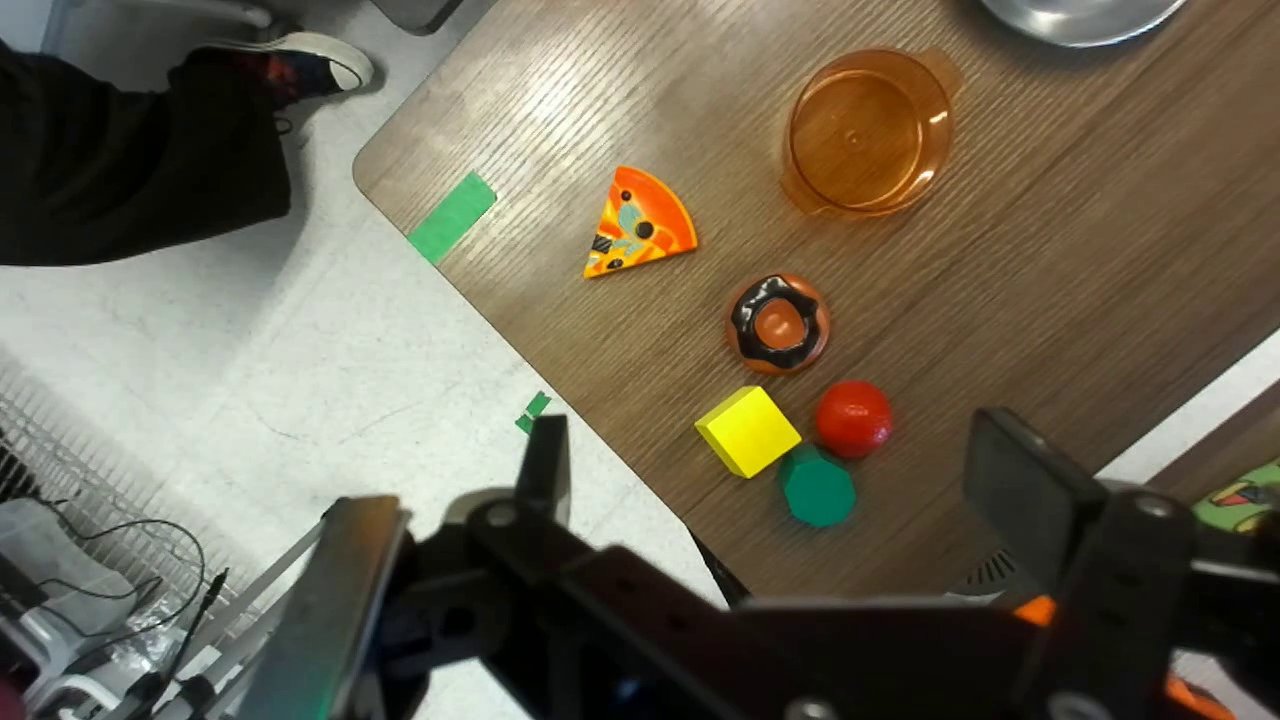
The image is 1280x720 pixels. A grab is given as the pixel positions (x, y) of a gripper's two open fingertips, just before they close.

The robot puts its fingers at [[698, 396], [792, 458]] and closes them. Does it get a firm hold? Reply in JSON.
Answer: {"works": false, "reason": "blocked"}

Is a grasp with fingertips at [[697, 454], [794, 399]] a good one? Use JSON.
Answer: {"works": true}

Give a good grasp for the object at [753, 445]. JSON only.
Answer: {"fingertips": [[700, 460], [791, 394]]}

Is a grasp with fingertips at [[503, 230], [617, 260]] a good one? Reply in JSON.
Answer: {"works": false, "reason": "finger_hits_object"}

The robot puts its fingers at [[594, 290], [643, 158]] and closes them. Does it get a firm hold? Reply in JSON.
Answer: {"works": true}

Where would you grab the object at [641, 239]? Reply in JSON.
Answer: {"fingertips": [[632, 289], [665, 160]]}

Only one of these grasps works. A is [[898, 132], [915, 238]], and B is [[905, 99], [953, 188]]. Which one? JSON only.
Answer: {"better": "A", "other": "finger_hits_object"}

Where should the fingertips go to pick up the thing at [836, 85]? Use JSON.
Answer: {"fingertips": [[814, 59], [820, 223]]}

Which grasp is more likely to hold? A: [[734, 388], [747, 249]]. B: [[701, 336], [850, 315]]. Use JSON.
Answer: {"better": "B", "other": "blocked"}

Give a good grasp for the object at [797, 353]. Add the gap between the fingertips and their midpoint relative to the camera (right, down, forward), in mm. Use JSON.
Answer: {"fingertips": [[715, 315], [833, 330]], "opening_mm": 70, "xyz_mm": [81, -22, 435]}

